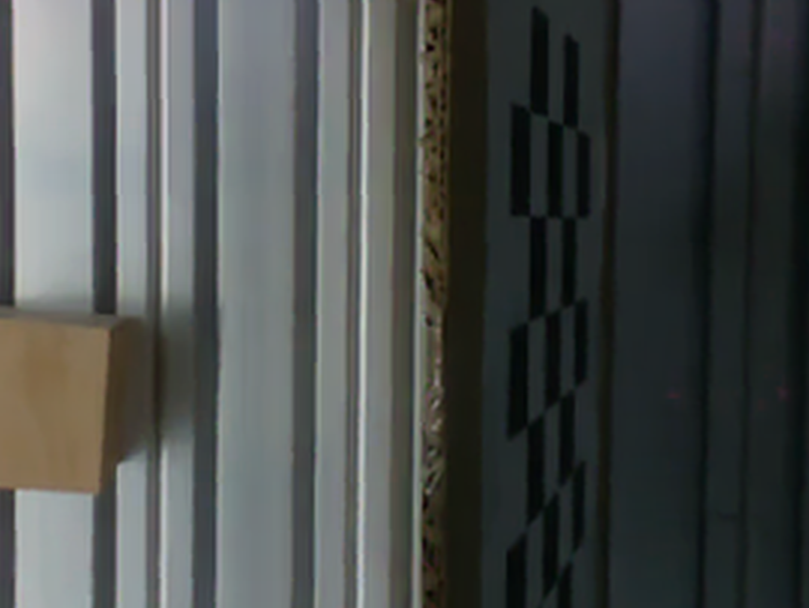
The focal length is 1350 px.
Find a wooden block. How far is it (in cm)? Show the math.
Location: (28, 366)
Endpoints: (25, 490), (40, 317)
Apparent span = √((40 - 25)² + (490 - 317)²) = 174 px
Real span ≈ 6.2 cm
Distance from the camera = focal length · real span / apparent span = 1350 · 6.2 / 174 = 48.1 cm
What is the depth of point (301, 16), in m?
0.534
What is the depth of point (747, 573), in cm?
55.6
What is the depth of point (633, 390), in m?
0.549
